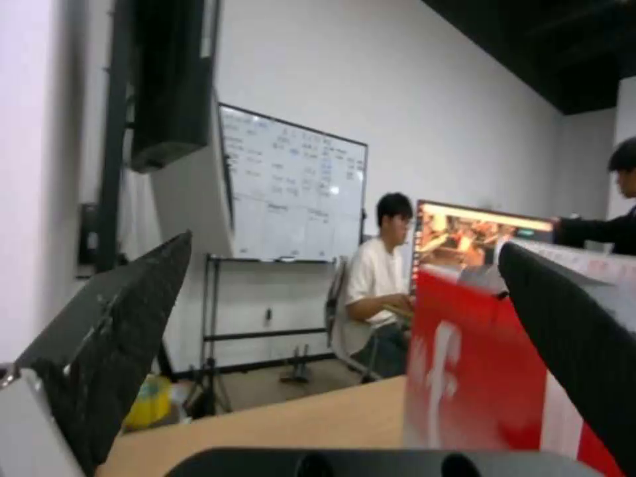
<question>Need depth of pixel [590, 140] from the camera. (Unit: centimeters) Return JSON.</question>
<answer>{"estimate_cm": 508.4}</answer>
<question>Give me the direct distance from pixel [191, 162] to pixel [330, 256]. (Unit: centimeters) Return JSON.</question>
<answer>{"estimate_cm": 198.2}</answer>
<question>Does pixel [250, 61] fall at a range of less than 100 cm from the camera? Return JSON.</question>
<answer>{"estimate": false}</answer>
